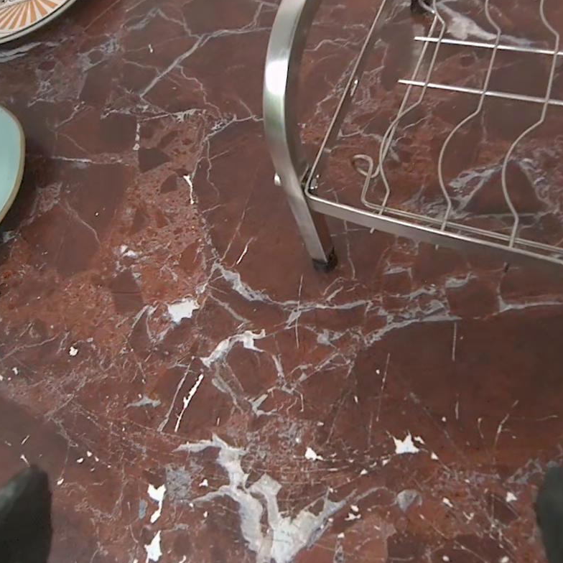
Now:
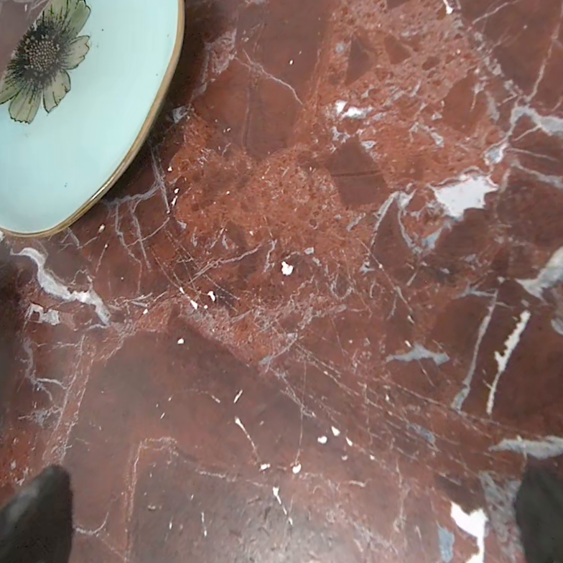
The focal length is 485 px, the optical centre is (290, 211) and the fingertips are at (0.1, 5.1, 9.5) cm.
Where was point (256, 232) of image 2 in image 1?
[55, 326]
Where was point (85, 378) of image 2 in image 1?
out of view
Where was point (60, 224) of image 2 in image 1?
out of view
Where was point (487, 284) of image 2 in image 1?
[185, 360]
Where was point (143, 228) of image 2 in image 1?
out of view
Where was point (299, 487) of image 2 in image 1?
[60, 493]
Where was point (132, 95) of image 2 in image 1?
out of view
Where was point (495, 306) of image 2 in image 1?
[188, 372]
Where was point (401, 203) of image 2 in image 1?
[149, 312]
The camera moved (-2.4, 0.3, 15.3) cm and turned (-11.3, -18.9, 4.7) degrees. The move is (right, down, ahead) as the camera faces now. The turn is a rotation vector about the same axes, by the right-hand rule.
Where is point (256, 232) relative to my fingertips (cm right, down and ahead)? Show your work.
In image 1: (55, 326)
Lens distortion: small, but non-square pixels can throw off triangulation
Estimated depth ≈ 22.6 cm
Right of the camera = (x - centre x) * depth / focal length = (256 - 290) * 22.6 / 485 = -1.6 cm
Down from the camera = (y - centre y) * depth / focal length = (232 - 211) * 22.6 / 485 = 1.0 cm
From the fingertips = (right, down, depth) - fingertips = (-1.6, 1.0, 22.6) - (0.1, 5.1, 9.5) = (-1.7, -4.1, 13.1) cm
If I closed now, would that point be between the fingertips? no
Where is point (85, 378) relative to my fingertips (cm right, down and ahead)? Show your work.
In image 1: out of view, so can't triangulate
Estimated depth ≈ 25.9 cm
Right of the camera ≈ -10.9 cm
Down from the camera ≈ 8.3 cm
From the fingertips = (right, down, depth) - fingertips = (-10.9, 8.3, 25.9) - (0.1, 5.1, 9.5) = (-11.0, 3.2, 16.4) cm
If I closed now, would that point be between the fingertips? no
